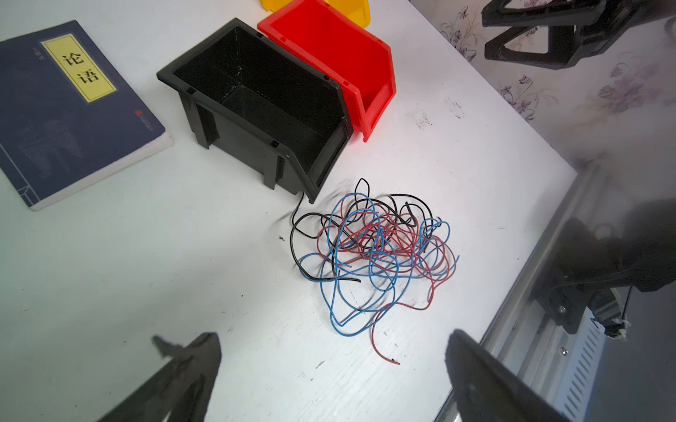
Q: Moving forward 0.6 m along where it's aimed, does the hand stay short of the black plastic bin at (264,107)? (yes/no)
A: no
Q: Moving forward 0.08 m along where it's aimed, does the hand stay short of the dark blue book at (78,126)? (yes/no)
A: yes
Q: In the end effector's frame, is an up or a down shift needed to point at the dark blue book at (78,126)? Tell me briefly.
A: You'd move up.
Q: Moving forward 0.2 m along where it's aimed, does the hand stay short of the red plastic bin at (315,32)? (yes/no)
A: yes
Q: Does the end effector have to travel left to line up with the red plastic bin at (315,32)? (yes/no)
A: yes
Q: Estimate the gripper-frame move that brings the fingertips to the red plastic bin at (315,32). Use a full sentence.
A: It's 27 mm to the left, 148 mm up and 371 mm forward.
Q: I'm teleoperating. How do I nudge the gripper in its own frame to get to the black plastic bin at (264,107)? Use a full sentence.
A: Move the gripper 96 mm to the left, 56 mm up and 288 mm forward.
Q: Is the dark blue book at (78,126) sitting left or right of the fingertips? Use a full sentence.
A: From the hand's current position, the dark blue book at (78,126) is to the left.
